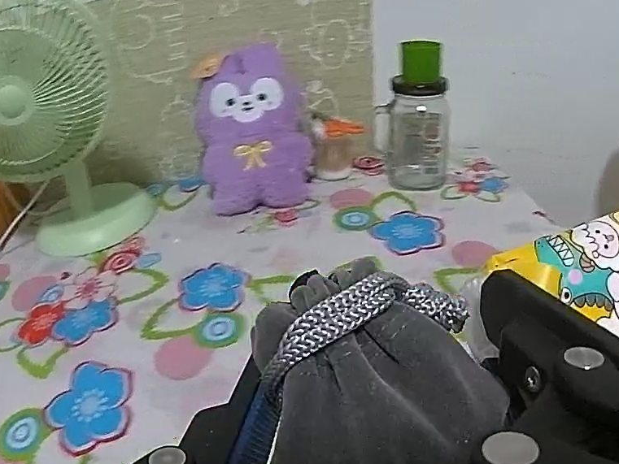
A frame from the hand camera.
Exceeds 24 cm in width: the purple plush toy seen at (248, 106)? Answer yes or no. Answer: No.
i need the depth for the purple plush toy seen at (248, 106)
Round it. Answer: Roughly 60 cm.
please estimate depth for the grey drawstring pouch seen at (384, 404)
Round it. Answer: Roughly 9 cm.
